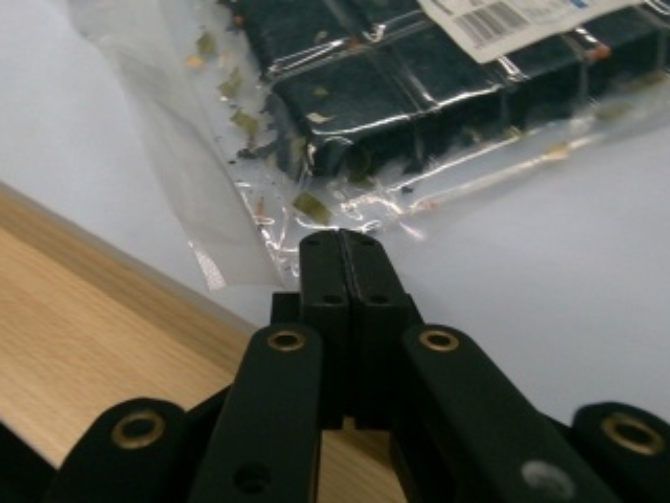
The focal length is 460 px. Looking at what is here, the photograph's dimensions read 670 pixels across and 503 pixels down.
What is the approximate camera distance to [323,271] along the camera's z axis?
0.092 metres

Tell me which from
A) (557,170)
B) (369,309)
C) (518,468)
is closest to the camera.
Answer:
(518,468)

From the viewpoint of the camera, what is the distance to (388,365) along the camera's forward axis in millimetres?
82

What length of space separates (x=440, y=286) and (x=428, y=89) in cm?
6.7

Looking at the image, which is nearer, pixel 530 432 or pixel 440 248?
pixel 530 432

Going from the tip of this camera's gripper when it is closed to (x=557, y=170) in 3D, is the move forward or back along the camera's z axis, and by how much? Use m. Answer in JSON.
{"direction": "forward", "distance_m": 0.068}

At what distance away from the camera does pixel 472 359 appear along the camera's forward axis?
70 millimetres

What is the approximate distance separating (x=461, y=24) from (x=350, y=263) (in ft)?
0.381

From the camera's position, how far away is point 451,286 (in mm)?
166

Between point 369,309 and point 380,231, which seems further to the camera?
point 380,231

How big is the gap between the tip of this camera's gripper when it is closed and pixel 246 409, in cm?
5.8

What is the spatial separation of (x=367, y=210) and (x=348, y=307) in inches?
3.57

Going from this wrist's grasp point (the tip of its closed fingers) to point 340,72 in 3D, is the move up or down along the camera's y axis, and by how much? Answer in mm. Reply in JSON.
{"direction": "up", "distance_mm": 68}

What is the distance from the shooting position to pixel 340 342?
0.082 metres

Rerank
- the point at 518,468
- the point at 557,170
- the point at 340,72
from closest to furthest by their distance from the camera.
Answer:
the point at 518,468
the point at 340,72
the point at 557,170

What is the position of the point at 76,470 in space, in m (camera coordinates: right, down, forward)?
(-0.029, 0.025, 0.049)

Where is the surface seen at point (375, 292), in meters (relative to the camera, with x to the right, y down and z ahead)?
(0.007, 0.007, 0.084)

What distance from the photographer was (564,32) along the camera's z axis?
0.161 metres

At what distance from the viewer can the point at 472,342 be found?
0.074m

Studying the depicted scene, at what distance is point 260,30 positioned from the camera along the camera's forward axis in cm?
16.7

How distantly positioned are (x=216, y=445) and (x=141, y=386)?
0.063 metres

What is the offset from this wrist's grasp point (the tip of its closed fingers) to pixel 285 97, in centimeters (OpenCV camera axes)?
(-1.6, -5.8, 4.0)

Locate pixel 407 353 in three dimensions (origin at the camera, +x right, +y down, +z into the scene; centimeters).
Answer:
(1.1, 1.6, 7.2)

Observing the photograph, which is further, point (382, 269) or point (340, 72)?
point (340, 72)

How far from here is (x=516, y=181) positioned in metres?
0.180
